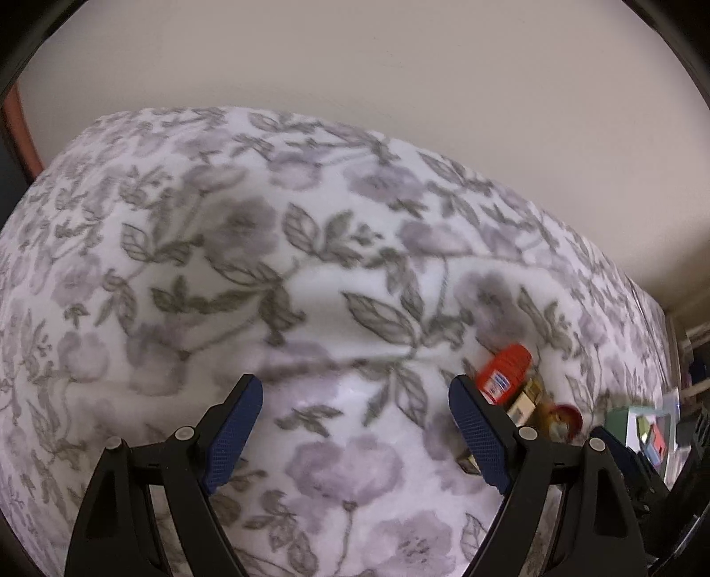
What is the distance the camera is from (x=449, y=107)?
23.6 centimetres

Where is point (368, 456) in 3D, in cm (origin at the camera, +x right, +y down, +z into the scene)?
(0.8, 8.8, 14.1)

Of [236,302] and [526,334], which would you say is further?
[526,334]

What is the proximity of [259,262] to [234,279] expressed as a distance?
0.021 meters

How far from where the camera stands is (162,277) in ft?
0.533

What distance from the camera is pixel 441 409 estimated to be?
159 mm

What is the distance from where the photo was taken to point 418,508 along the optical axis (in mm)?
130

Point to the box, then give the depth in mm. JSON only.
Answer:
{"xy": [526, 400], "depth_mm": 152}

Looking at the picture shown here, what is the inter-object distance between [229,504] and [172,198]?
0.793ft

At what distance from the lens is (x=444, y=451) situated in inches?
5.85

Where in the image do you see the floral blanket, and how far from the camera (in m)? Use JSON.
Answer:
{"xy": [311, 284], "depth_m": 0.179}

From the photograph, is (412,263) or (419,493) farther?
(412,263)

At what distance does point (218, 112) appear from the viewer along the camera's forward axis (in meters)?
0.259

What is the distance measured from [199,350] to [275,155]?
0.193 m

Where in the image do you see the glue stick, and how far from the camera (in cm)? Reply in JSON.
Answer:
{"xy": [504, 371], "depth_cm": 15.9}

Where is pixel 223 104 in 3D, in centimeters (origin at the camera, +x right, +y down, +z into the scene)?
(-18.0, -27.7, 27.0)

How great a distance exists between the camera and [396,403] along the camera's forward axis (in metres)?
0.156

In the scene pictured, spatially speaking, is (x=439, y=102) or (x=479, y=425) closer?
(x=479, y=425)

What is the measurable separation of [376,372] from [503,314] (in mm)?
116

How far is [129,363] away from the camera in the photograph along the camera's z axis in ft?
0.438
